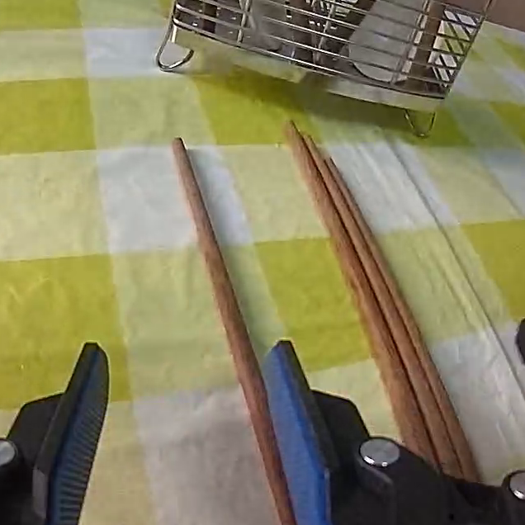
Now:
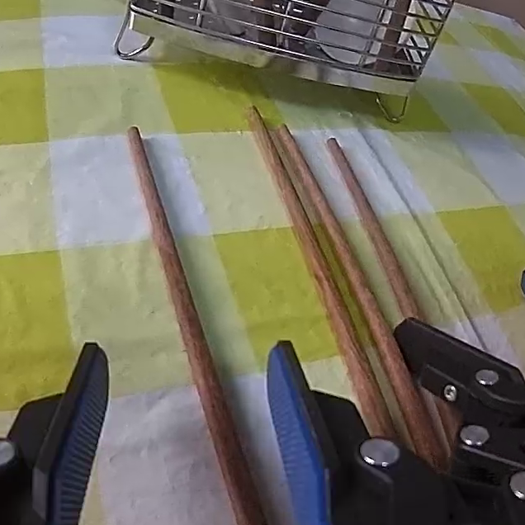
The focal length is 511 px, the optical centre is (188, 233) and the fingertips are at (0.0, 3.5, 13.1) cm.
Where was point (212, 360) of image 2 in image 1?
[257, 361]
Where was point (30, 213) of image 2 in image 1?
[80, 218]
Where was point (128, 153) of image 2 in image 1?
[172, 162]
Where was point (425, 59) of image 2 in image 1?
[453, 77]
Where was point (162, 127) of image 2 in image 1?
[203, 138]
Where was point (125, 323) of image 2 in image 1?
[173, 325]
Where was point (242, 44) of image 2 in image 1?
[279, 59]
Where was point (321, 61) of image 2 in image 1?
[354, 78]
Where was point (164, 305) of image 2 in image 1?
[210, 309]
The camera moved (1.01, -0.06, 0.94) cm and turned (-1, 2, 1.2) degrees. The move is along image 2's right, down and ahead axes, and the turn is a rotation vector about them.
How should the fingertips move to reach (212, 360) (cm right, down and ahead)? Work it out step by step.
Match in image 1: (257, 361)
Lens distortion: small
Without the rotation = (257, 361) rotated by (1, -2, -1.2) degrees = (241, 350)
Disparity in x = 241 - 212 = 29 px
Pixels from centre = 241 - 188 = 53 px
Depth = (focal length * move right - pixels from centre * move ahead) / disparity = (511 * 1.01 - 53 * 0.94) / 29 = (516.11 - 49.82) / 29 = 466.29 / 29 = 16.1 cm
Right of the camera = (x - centre x) * depth / focal length = (212 - 188) * 16.1 / 511 = 0.8 cm
Down from the camera = (y - centre y) * depth / focal length = (360 - 233) * 16.1 / 511 = 4.0 cm
Offset = (right, down, depth) - fingertips = (0.8, 4.0, 16.1) - (0.0, 3.5, 13.1) = (0.8, 0.5, 3.0) cm
Is that point where the fingertips would close? no
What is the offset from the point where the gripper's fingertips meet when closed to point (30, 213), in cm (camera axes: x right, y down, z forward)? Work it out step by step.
Match in image 1: (80, 218)
Lens distortion: too large to triangulate
Estimated depth ≈ 18.5 cm
Right of the camera ≈ -5.9 cm
Down from the camera ≈ -0.7 cm
Offset = (right, down, depth) - fingertips = (-5.9, -0.7, 18.5) - (0.0, 3.5, 13.1) = (-5.9, -4.2, 5.4) cm
Is that point where the fingertips would close? no
